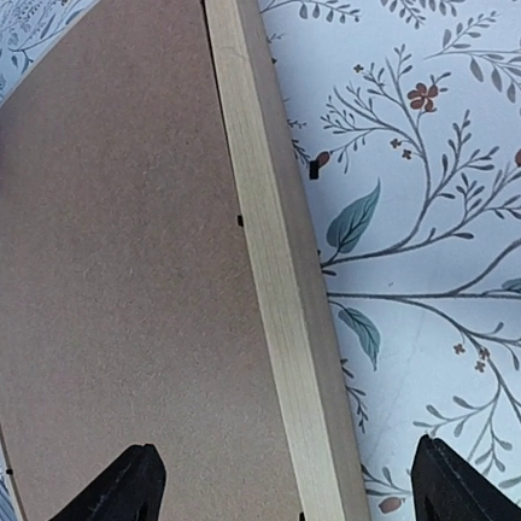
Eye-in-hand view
the wood strip @ <299, 331> depth along approach from fingertips: 6.0 centimetres
the wood strip @ <299, 331> lateral offset from jaws: right 0.6 centimetres
the brown backing board @ <123, 339> ahead of fingertips along the gripper's axis: 10.1 centimetres
the brown backing board @ <123, 339> L/R of the jaws: left
